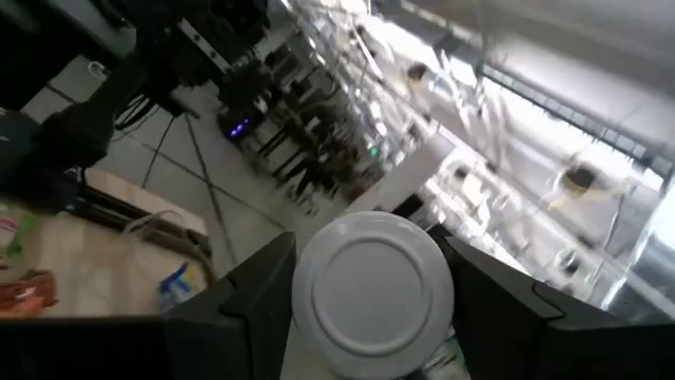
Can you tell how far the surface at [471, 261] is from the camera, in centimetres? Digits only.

8.5

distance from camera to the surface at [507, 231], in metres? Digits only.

4.294

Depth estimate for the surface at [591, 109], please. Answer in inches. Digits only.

110.3

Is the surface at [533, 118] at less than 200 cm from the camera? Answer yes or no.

No

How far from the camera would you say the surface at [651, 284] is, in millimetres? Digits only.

3266

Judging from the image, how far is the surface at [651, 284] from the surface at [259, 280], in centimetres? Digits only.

448.8

